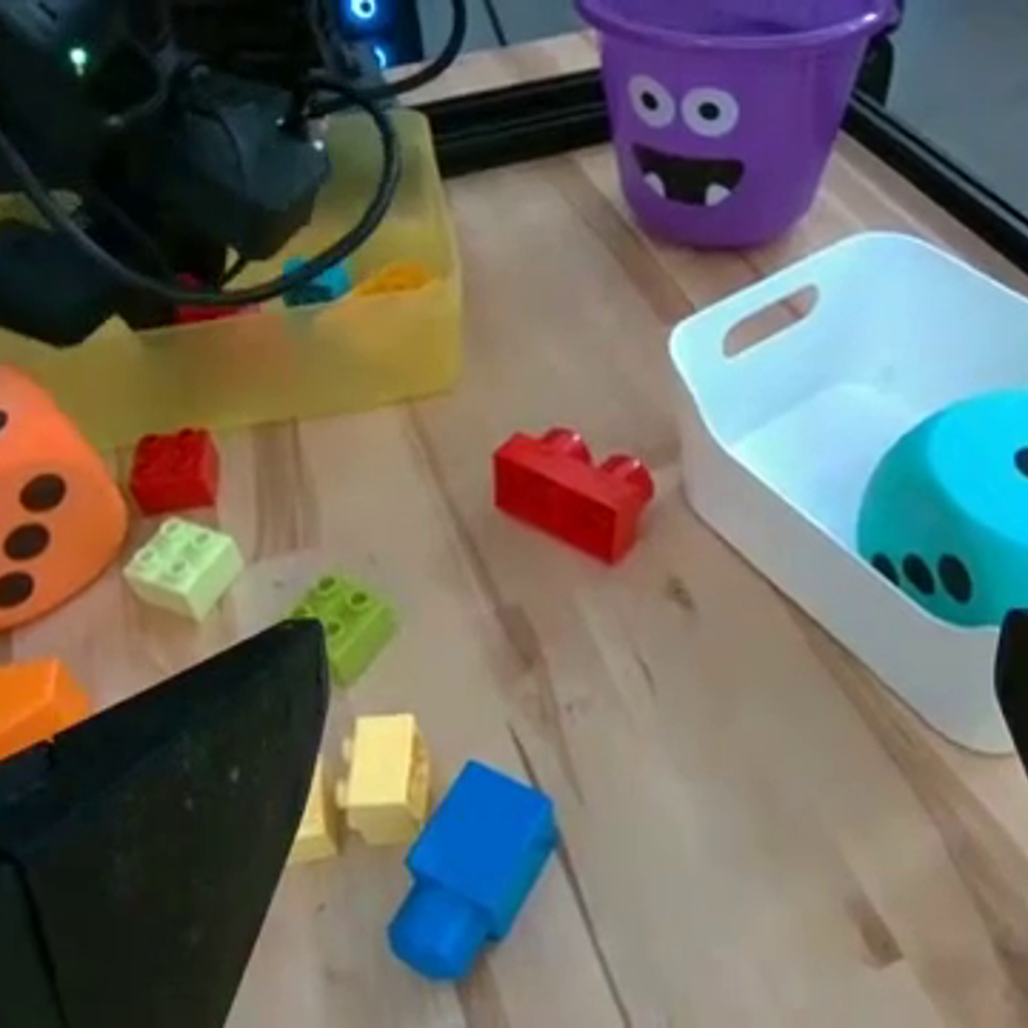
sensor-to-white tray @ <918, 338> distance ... 0.43 m
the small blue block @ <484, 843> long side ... 0.06 m
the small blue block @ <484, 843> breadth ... 0.04 m
